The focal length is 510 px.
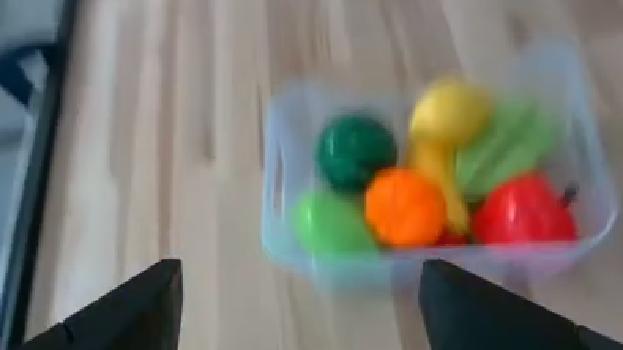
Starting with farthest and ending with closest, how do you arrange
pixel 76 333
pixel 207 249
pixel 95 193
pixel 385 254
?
pixel 95 193 > pixel 207 249 > pixel 385 254 > pixel 76 333

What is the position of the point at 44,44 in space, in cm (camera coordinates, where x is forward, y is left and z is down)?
(56.5, 30.6, -14.9)

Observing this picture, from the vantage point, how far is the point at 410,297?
361 millimetres

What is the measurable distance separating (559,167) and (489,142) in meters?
0.04

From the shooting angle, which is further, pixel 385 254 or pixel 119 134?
pixel 119 134

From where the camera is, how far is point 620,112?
0.39 metres

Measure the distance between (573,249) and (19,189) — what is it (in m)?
0.48

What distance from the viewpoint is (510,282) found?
1.143 ft

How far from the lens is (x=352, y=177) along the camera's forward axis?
1.205ft

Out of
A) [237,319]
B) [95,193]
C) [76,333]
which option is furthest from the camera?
[95,193]

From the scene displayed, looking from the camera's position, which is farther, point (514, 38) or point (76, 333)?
point (514, 38)

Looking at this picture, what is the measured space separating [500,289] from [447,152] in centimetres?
26.8

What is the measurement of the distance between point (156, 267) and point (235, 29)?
47.0 centimetres

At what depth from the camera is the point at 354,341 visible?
1.171 ft

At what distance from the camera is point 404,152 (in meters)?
0.41

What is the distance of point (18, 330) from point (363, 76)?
14.94 inches

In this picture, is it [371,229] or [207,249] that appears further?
[207,249]

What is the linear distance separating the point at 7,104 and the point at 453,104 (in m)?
2.04

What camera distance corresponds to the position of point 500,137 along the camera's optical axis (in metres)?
0.35

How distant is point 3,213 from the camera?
165.4 centimetres

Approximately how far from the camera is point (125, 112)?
518 mm

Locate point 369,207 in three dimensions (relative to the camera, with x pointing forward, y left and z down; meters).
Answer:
(0.346, -0.038, 0.022)

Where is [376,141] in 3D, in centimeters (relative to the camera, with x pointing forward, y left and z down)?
(37.0, -4.5, -2.4)
